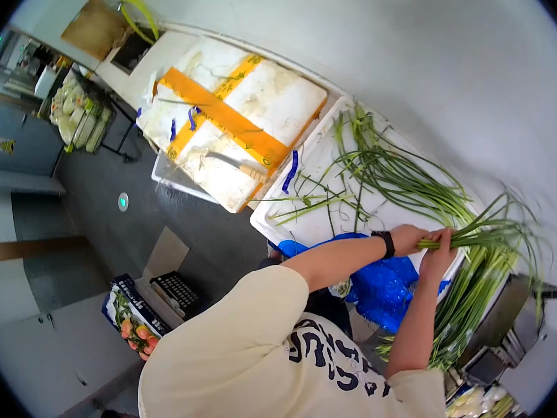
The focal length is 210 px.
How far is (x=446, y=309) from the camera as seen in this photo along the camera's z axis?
1.563 feet

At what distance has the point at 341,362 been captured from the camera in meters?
0.252

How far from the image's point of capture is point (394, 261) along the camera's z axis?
53.1 centimetres

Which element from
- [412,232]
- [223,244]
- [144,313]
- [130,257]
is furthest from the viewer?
[130,257]

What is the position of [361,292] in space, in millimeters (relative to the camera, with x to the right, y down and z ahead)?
(225, 231, 525)

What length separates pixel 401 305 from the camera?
0.524 m

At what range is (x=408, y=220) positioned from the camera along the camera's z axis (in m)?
0.516

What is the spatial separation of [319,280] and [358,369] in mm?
174

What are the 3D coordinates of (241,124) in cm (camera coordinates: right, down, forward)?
(-10.8, -24.3, 58.0)

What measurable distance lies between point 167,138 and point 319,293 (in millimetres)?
733

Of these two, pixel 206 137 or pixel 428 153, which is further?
pixel 206 137

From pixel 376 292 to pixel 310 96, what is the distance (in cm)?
58.8

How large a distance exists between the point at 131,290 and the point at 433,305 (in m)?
1.396

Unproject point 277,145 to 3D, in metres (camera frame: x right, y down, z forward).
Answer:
(-0.002, -0.171, 0.565)

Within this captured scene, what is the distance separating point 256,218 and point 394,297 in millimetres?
468

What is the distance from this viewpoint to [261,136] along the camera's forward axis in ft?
1.855

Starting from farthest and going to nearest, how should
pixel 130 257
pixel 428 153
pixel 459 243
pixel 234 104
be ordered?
pixel 130 257
pixel 234 104
pixel 428 153
pixel 459 243

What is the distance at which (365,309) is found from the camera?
516mm

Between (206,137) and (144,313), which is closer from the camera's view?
(206,137)

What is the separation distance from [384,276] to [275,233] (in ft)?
1.109

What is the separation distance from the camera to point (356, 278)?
1.770 ft

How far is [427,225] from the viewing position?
1.639 feet

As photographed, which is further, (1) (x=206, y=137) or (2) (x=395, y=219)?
(1) (x=206, y=137)
